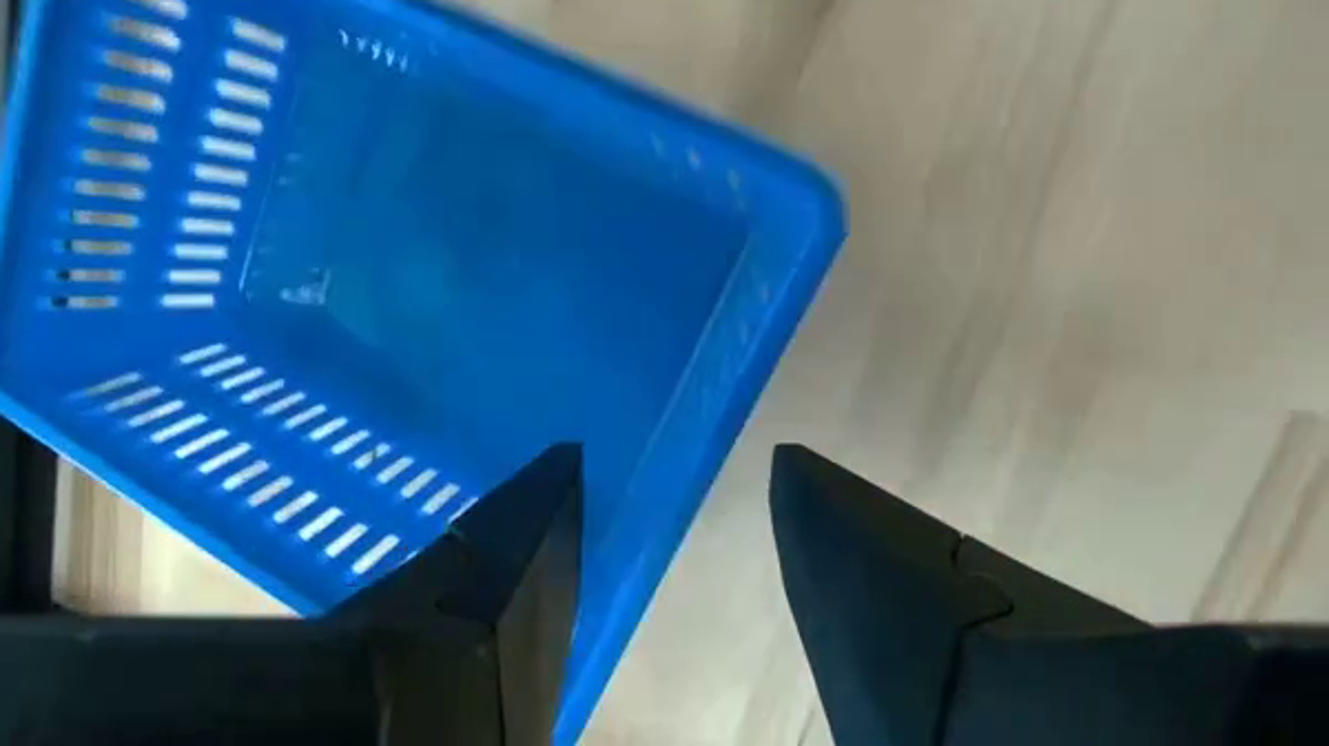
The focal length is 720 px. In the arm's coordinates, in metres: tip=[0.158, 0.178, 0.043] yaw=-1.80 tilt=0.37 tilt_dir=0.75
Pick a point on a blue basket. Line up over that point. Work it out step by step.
Blue basket: pixel (382, 257)
Going straight down, the gripper lands at: (697, 471)
Offset right in the picture ≈ -0.095 m
Offset up in the picture ≈ 0.032 m
Picture right, in the arm's axes = (cos(yaw), sin(yaw)) = (cos(-1.80), sin(-1.80)) = (-0.227, -0.974)
Picture up, in the arm's axes = (-sin(yaw), cos(yaw)) = (0.974, -0.227)
Move = offset right × picture right + offset up × picture up = -0.095 × (-0.227, -0.974) + 0.032 × (0.974, -0.227) = (0.053, 0.085) m
New position = tip + move = (0.158, 0.178) + (0.053, 0.085) = (0.211, 0.263) m
Distance to move = √(0.053² + 0.085²) = 0.100 m
Lined up already (within 0.02 m)? 0.100 ≥ 0.02, so no
